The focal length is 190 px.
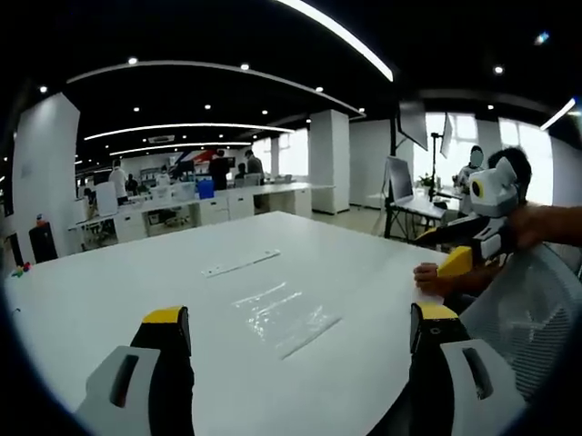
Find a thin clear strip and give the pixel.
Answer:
[242,263]

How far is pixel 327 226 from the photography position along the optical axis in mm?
1075

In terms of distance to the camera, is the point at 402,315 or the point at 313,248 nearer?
the point at 402,315

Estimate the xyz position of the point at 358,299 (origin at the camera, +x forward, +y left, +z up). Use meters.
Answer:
(0.445, -0.159, -0.206)

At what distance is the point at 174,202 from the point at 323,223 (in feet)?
6.690

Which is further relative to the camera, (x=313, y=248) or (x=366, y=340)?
(x=313, y=248)

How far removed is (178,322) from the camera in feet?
0.247

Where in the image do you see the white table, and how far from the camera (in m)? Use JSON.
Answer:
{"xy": [136, 282], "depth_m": 0.464}

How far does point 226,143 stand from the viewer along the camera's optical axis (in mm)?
5887

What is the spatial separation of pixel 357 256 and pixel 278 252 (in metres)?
0.303

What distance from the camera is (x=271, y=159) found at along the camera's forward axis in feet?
20.754

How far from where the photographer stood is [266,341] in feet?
1.062

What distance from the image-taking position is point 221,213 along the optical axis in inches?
99.71

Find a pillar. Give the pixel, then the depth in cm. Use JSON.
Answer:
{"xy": [329, 158], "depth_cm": 454.4}

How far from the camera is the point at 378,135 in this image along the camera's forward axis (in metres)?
4.439

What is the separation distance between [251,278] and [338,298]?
26.7cm

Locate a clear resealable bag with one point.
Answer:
[286, 319]

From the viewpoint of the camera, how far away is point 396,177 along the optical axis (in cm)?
88.8

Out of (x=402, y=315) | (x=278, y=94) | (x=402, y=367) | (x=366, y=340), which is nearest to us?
(x=402, y=367)

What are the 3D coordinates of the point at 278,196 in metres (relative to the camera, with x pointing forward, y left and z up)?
(3.804, 0.354, 0.438)

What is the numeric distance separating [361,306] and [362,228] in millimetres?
3253
